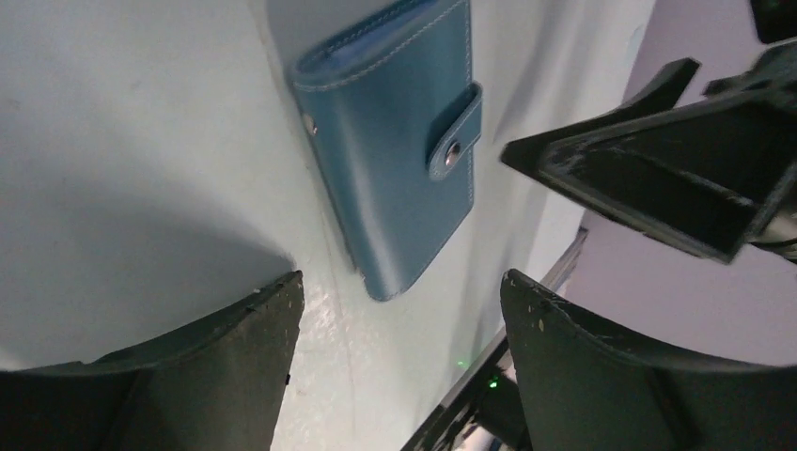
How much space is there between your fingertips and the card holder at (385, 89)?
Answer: 6.6 centimeters
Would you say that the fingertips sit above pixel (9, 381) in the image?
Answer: yes
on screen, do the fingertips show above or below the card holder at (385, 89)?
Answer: below
